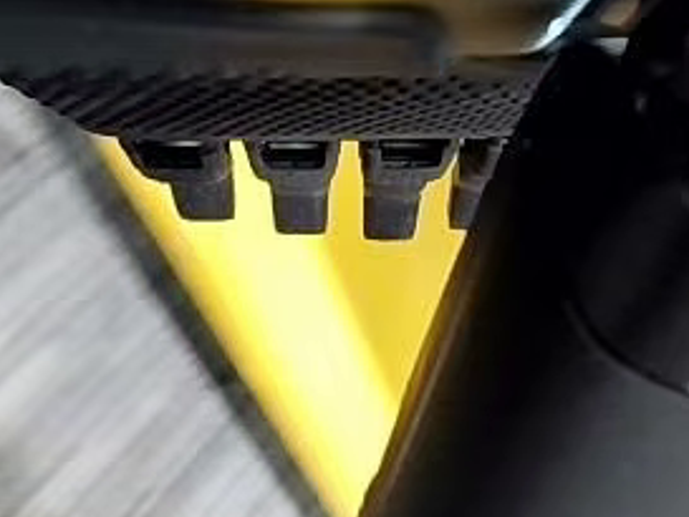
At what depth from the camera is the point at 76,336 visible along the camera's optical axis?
26.03 inches

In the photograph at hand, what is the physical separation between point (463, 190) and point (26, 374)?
0.561 metres

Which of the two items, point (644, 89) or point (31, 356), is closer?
point (644, 89)

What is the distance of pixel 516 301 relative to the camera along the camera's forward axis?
6.5 centimetres

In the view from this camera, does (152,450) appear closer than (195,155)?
No

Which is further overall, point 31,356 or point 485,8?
point 31,356

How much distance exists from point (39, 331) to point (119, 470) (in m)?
0.161

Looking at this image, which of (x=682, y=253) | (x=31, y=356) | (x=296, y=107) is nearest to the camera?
(x=682, y=253)

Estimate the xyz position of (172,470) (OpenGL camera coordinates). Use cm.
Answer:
(-17.2, -21.3, -75.6)

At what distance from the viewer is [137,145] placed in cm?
14.5

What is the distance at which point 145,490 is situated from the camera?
734 millimetres

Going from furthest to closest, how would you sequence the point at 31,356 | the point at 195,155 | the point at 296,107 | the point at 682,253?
1. the point at 31,356
2. the point at 195,155
3. the point at 296,107
4. the point at 682,253

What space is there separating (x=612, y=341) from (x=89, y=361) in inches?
26.31

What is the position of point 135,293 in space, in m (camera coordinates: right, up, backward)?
(-0.191, -0.034, -0.698)

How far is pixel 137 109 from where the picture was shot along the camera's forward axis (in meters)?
0.103

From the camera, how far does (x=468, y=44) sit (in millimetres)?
61

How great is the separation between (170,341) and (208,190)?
1.900 feet

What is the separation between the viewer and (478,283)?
69 millimetres

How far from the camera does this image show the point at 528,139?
2.63 inches

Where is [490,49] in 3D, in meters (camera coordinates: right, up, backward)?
(0.012, 0.017, -0.062)

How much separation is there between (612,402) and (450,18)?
0.107 ft

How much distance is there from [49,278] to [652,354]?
63.8 cm

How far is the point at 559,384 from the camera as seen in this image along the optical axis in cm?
6.2
